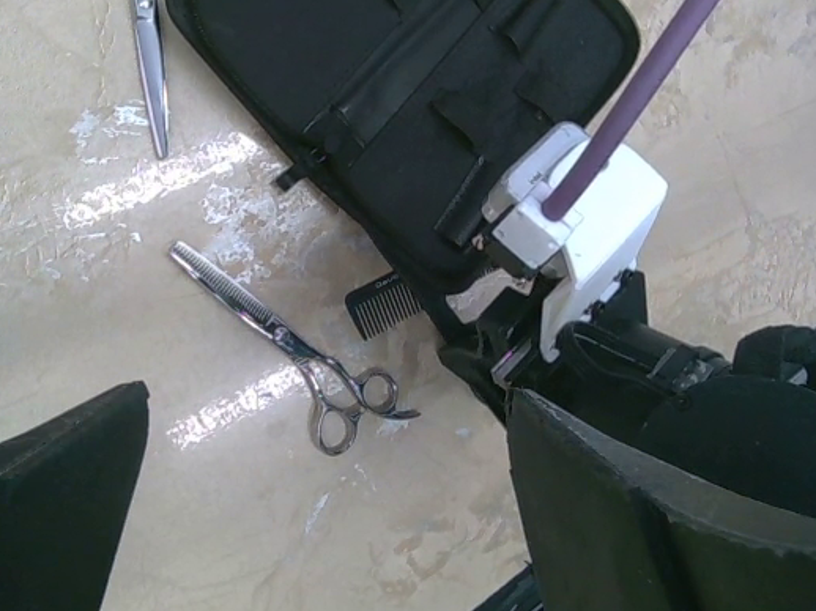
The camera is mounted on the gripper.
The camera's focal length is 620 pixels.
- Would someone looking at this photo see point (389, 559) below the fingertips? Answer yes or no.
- Yes.
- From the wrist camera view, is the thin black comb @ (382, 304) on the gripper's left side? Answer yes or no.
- no
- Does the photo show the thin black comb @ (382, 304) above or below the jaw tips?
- In the photo, the thin black comb @ (382, 304) is above the jaw tips.
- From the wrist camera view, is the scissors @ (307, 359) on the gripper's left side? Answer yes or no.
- yes
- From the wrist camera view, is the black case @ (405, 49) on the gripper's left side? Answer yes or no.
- no
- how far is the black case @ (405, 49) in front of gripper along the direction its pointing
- 0.241 meters ahead.
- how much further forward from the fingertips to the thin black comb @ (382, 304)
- 0.147 meters.
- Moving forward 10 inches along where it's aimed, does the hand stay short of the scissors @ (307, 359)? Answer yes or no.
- no
